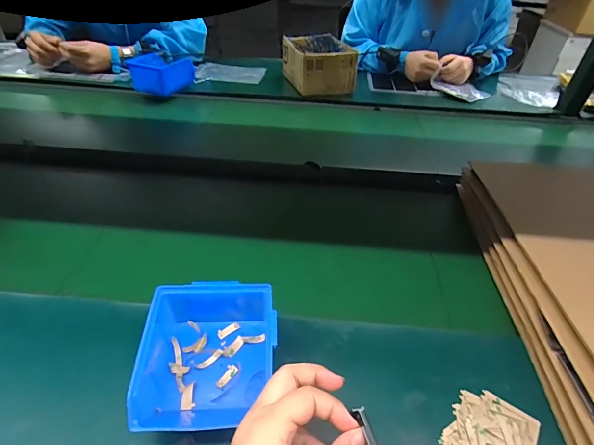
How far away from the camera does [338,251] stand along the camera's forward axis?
55.5 cm

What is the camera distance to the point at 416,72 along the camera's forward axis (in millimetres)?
1052

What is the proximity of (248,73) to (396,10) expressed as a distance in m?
0.478

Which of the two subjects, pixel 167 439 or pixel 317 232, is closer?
pixel 167 439

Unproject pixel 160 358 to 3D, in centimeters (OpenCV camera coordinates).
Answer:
(-14.0, 13.9, 37.8)

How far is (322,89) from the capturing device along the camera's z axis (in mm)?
949

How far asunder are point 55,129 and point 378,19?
3.408 feet

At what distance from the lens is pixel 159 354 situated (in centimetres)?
37.7

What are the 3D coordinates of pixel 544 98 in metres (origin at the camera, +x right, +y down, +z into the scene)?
(0.704, -0.353, 1.048)

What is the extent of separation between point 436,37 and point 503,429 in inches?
45.40

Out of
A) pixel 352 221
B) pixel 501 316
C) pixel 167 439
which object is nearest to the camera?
pixel 167 439

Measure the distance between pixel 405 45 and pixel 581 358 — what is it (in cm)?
104.6

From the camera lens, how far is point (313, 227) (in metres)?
0.847

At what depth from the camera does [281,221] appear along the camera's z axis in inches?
33.90

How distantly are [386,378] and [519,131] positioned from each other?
0.827 metres

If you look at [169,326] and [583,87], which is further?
[583,87]

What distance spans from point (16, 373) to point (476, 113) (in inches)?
41.65

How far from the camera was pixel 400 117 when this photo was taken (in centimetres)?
91.0

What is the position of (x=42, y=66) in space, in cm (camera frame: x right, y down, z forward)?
(-69.1, -42.5, 100.2)

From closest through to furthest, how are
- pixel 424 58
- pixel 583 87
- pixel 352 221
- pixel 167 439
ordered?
pixel 167 439 → pixel 352 221 → pixel 583 87 → pixel 424 58

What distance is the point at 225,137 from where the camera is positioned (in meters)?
0.882

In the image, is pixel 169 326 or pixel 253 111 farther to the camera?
pixel 253 111

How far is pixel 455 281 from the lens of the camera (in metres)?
0.510
